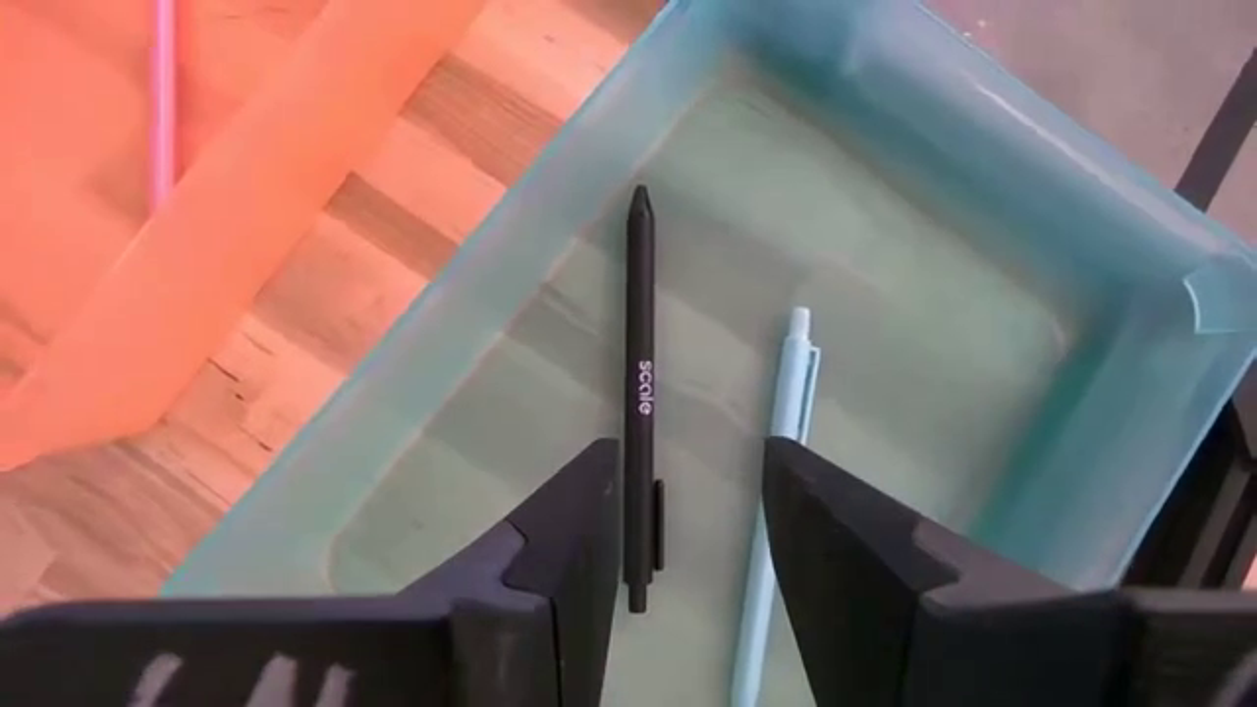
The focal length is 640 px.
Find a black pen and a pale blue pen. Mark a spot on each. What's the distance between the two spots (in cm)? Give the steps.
Black pen: pixel (639, 393), depth ~ 22.0 cm
Pale blue pen: pixel (792, 385), depth ~ 22.4 cm
Offset in the image plane ~ 5.4 cm
Depth offset = 22.4 - 22.0 = 0.4 cm
Straight-line distance = sqrt(offset in the image plane**2 + depth offset**2) = sqrt(5.4**2 + 0.4**2) = 5.4 cm
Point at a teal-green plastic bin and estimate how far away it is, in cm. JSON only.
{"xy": [1100, 234], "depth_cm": 21.0}
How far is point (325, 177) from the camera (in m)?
0.22
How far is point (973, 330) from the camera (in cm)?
23.8
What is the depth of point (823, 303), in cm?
23.5
